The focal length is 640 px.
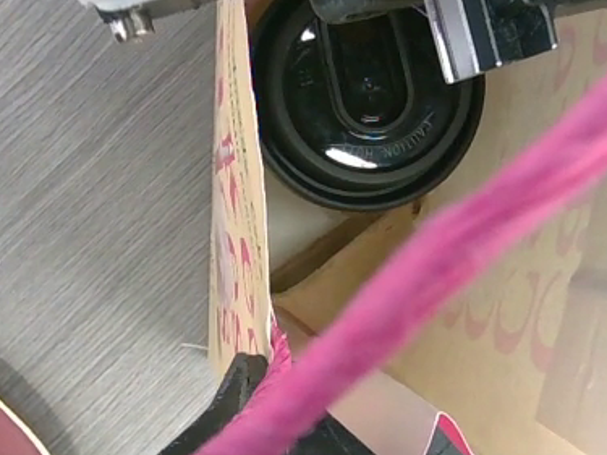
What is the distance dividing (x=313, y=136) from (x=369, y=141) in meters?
0.019

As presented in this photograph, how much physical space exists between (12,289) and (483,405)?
26.3 centimetres

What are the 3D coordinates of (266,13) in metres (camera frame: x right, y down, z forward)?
(-0.013, -0.073, 0.225)

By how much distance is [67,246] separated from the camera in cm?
35.8

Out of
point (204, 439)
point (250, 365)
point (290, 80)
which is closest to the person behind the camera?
point (204, 439)

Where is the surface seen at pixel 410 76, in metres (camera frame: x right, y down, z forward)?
(0.036, -0.051, 0.223)

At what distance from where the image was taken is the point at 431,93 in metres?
0.225

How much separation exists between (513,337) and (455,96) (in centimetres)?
8.8

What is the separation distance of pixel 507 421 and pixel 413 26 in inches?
5.44

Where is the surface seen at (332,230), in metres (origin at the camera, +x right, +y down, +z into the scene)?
(0.016, 0.002, 0.361)

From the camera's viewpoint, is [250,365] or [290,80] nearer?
[250,365]

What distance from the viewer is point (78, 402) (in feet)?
1.190

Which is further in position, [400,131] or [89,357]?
[89,357]

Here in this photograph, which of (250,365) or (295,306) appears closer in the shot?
(250,365)

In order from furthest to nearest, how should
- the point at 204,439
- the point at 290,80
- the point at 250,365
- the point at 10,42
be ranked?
the point at 10,42 → the point at 290,80 → the point at 250,365 → the point at 204,439

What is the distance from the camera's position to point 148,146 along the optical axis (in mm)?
365

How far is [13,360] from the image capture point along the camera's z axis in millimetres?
354

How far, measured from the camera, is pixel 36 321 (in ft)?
1.168

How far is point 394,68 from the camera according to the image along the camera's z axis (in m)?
0.223

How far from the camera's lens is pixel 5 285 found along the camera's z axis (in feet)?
1.153

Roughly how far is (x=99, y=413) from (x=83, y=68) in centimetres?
19.8

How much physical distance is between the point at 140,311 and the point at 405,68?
221 mm

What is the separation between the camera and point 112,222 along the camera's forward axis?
1.189ft
